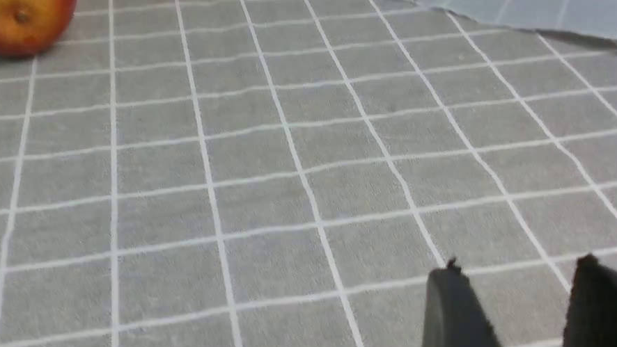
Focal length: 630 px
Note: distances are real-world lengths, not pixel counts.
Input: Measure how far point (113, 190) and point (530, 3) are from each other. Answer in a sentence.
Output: A straight line from point (113, 190) to point (530, 3) would be 32.7 centimeters long.
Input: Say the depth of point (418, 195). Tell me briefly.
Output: In camera coordinates, point (418, 195) has a depth of 32.0 centimeters.
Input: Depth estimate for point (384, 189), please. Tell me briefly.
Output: The range from the camera to point (384, 189) is 32.1 centimeters.
